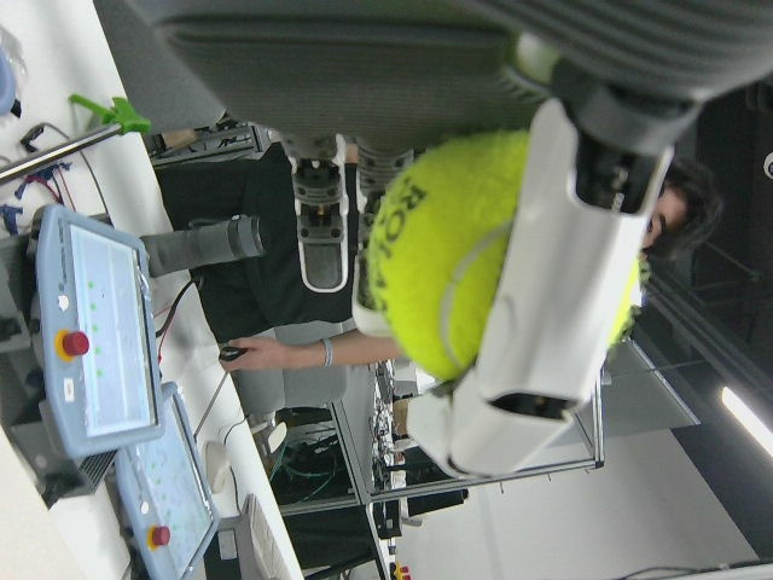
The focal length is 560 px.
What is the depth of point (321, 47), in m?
0.075
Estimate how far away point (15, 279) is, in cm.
58.0
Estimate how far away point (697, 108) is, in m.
0.065
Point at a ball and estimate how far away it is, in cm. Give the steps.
Pixel: (447, 265)
Edge pixels: (411, 358), (463, 138)
Size in the image = sqrt((463 - 411)**2 + (358 - 138)**2) = 226 px
Real size ~ 4.3 cm
Depth = focal length * real size / size in the image = 560 * 4.3 / 226 = 10.7 cm
